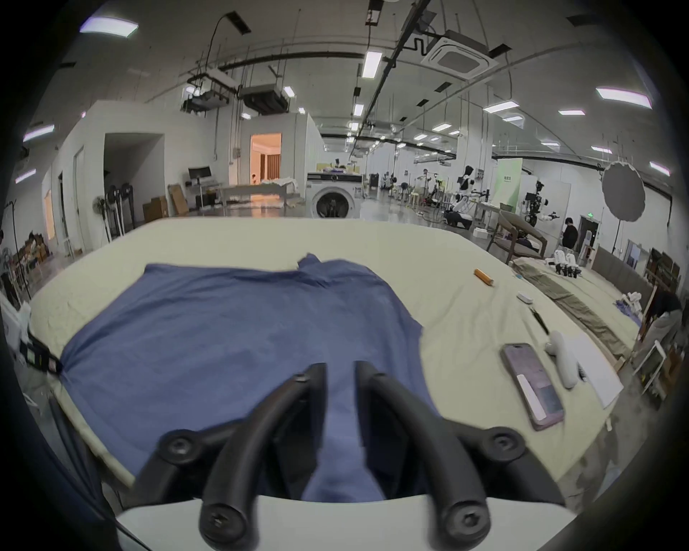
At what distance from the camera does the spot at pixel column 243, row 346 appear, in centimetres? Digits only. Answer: 26.6
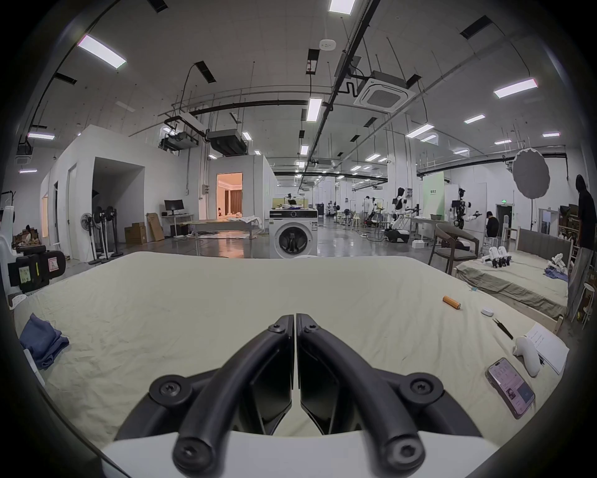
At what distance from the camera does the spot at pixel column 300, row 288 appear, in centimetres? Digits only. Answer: 63.0
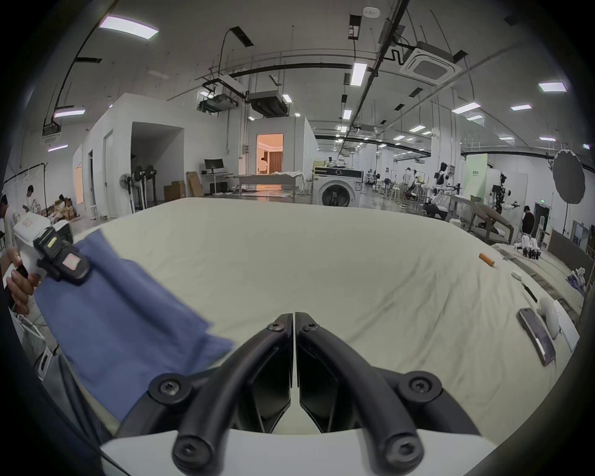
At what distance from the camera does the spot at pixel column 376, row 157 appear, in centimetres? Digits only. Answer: 702.9
